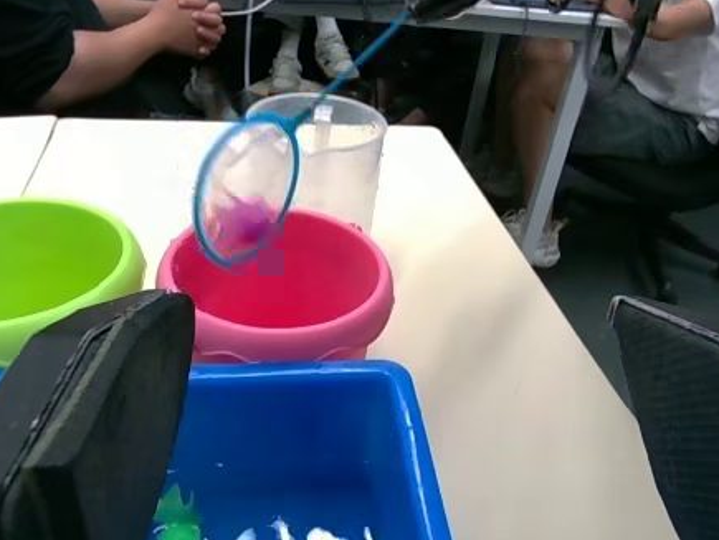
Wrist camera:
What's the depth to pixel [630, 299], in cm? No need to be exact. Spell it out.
nine centimetres
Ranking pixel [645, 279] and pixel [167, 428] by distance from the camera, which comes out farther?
pixel [645, 279]
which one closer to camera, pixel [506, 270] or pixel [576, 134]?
pixel [506, 270]
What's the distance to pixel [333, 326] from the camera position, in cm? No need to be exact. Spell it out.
twenty-six centimetres
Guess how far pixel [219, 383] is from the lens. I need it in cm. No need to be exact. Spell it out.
twenty-four centimetres
